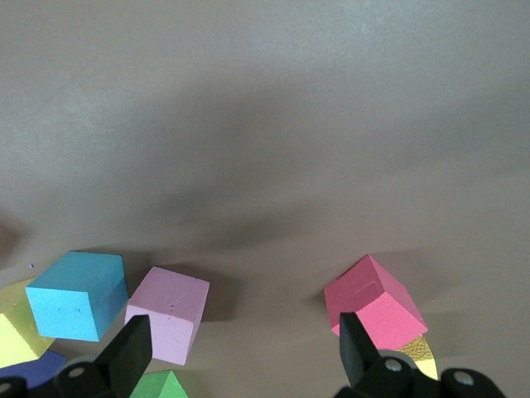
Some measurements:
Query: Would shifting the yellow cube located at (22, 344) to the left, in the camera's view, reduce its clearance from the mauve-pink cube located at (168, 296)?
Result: no
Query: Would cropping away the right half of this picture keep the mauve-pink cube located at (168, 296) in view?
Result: yes
